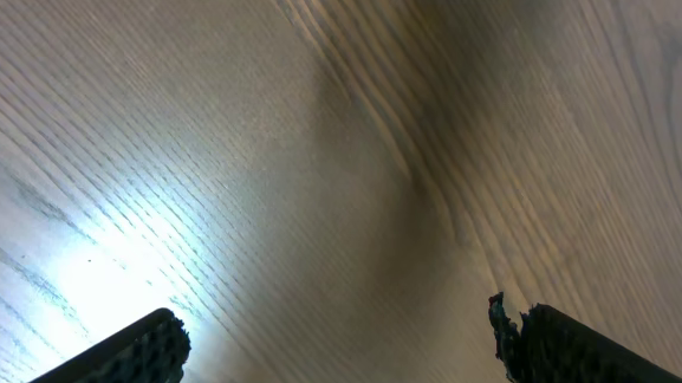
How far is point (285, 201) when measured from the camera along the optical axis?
0.274 metres

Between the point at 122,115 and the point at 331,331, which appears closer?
the point at 122,115

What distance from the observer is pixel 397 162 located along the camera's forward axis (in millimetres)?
284

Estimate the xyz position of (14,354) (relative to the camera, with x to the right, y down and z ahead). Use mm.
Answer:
(-215, 107, 257)

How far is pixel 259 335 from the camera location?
28.9cm

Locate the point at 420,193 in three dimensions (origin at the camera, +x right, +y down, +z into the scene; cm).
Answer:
(6.1, 0.1, 29.3)

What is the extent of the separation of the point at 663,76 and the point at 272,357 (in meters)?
0.401

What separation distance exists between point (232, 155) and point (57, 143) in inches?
4.07

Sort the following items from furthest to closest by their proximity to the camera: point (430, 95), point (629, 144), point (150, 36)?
point (629, 144) → point (430, 95) → point (150, 36)

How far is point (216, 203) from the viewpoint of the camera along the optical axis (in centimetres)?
26.4

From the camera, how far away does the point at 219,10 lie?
243 mm

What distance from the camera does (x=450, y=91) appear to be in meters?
0.282

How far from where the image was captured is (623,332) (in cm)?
36.5

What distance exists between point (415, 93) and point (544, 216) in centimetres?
15.7

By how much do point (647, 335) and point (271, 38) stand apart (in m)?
0.447

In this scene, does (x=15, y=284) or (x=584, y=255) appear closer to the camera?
(x=15, y=284)

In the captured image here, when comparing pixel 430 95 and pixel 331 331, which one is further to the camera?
pixel 331 331

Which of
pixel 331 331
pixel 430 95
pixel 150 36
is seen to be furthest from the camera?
pixel 331 331

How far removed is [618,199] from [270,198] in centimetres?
30.5

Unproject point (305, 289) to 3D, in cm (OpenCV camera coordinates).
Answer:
(-2.6, 7.3, 28.9)

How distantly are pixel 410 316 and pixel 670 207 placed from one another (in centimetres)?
27.0

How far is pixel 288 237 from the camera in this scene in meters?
0.279

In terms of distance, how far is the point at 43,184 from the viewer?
24.2 centimetres
